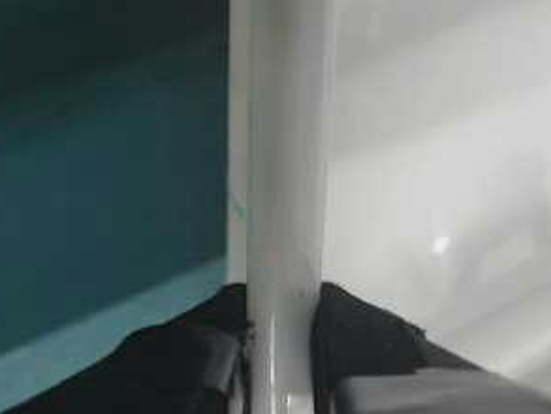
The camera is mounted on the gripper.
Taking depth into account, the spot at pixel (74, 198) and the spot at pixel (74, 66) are twenty-three millimetres apart.
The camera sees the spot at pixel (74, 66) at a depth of one hundred ninety-four millimetres.
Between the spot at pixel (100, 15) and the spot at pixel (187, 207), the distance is forty-one millimetres.
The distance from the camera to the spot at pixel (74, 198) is two hundred three millimetres.
